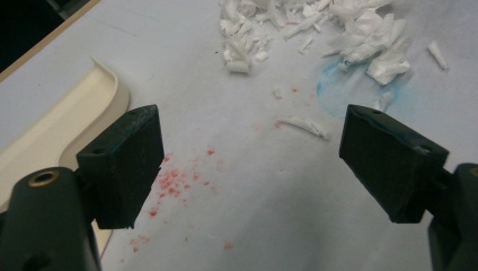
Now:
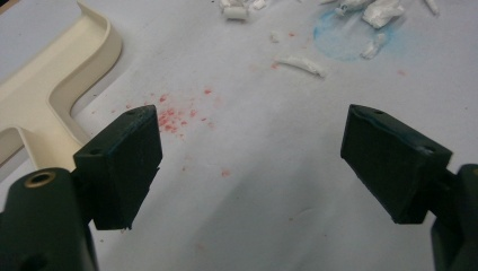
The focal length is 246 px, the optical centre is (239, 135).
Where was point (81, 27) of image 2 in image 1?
[94, 78]
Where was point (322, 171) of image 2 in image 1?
[329, 250]
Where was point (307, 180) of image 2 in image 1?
[312, 259]
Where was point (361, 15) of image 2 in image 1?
[365, 69]
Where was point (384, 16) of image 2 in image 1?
[389, 73]
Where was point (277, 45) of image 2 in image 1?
[280, 102]
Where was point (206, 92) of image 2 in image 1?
[209, 152]
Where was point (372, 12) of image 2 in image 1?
[377, 68]
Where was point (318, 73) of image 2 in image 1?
[322, 136]
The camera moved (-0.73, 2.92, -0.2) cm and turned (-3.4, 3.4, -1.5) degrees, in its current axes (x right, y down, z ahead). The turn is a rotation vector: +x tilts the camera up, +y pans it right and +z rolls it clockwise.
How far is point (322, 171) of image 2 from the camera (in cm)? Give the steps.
In image 1: (329, 250)
Lens distortion: small
Corrected for the turn = (329, 250) rotated by (3.4, -3.4, 1.5) degrees = (308, 233)
Shift in y = 233 - 171 = 62 px
Pixels from centre = 233 - 135 = 98 px
Depth = (focal length · move down - pixels from centre · move ahead) / shift = (246 · 2.92 - 98 · (-0.2)) / 62 = (718.32 - (-19.6)) / 62 = 737.92 / 62 = 11.9 cm
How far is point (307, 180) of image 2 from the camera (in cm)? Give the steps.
In image 1: (312, 259)
Lens distortion: small
Corrected for the turn = (312, 259) rotated by (3.4, -3.4, 1.5) degrees = (292, 241)
Shift in y = 241 - 180 = 61 px
Pixels from centre = 241 - 135 = 106 px
Depth = (focal length · move down - pixels from centre · move ahead) / shift = (246 · 2.92 - 106 · (-0.2)) / 61 = (718.32 - (-21.2)) / 61 = 739.52 / 61 = 12.1 cm
